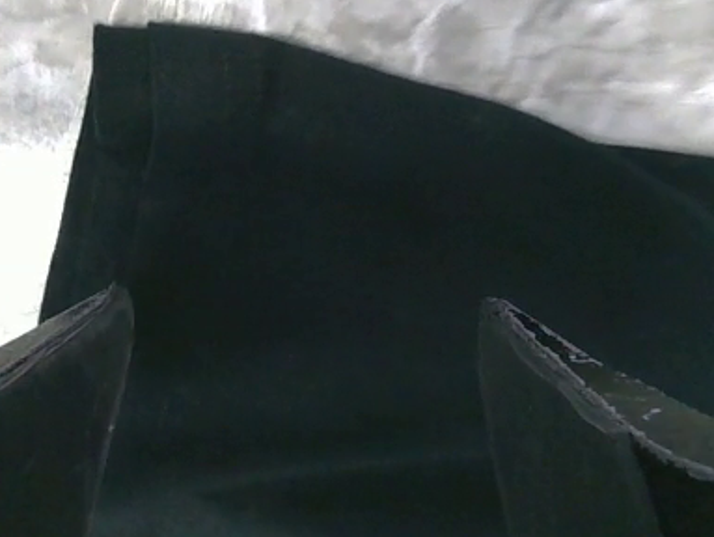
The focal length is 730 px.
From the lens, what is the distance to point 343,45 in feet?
0.509

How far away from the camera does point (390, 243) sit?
0.553ft

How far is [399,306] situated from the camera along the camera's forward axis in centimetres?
17.5

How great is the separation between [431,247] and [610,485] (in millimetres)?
94

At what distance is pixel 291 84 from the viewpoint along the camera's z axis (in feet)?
0.507

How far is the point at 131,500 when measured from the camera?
0.184 meters

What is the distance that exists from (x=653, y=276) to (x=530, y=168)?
1.65 inches

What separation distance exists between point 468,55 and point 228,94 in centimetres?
5.3

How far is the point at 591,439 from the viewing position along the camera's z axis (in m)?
0.086

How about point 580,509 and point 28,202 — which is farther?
point 28,202

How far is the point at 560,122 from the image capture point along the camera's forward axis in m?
0.165

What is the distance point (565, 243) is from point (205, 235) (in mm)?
83

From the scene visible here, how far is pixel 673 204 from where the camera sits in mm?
171

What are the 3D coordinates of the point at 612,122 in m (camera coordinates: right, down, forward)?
(0.058, -0.033, 0.166)

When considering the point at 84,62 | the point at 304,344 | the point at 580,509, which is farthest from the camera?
the point at 304,344

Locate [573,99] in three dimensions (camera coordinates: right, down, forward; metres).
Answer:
(0.049, -0.038, 0.164)

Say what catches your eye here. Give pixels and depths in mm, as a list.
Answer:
- black cloth [446, 220]: 168 mm

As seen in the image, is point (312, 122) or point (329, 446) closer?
point (312, 122)
